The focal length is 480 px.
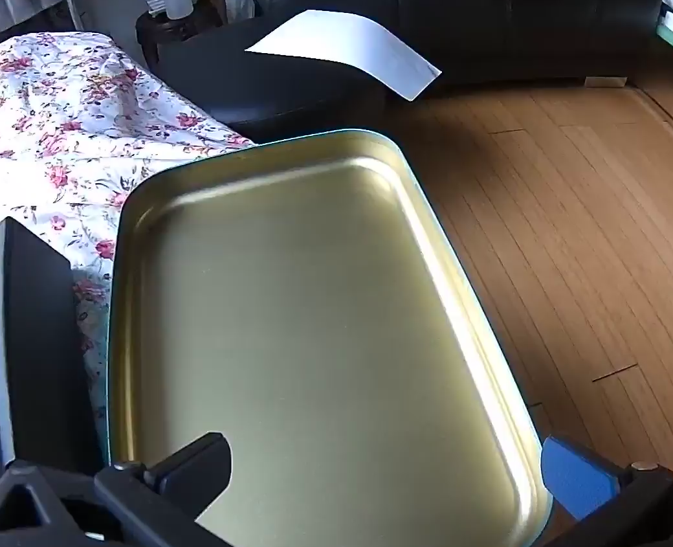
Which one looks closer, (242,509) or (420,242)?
(242,509)

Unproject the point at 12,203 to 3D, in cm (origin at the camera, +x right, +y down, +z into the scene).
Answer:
(-27.6, -6.5, 34.1)

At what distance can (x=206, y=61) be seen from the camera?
641 mm

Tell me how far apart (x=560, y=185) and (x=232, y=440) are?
2.695 feet

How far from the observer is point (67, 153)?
0.378 m

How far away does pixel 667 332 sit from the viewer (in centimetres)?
64.0

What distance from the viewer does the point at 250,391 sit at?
0.814 feet

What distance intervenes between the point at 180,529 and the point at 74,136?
16.66 inches

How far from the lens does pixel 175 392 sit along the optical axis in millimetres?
249

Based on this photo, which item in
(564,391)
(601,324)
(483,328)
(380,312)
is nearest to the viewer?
(483,328)

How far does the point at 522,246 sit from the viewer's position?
0.758m

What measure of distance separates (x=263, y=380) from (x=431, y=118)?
854 mm

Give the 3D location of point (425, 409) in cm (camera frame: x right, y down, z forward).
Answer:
(4.5, 6.9, 23.6)

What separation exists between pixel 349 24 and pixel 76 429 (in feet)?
2.255

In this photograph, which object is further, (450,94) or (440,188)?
(450,94)

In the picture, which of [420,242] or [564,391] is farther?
[564,391]

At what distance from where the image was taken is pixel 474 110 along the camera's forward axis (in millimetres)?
990

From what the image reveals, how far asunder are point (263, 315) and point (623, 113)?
1.128 meters

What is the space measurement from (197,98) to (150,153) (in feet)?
0.784

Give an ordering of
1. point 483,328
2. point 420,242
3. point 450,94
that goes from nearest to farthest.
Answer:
point 483,328 → point 420,242 → point 450,94

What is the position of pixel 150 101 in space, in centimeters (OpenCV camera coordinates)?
(-21.2, -19.5, 49.5)

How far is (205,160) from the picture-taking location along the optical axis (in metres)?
0.329

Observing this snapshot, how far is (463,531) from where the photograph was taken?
0.195 metres
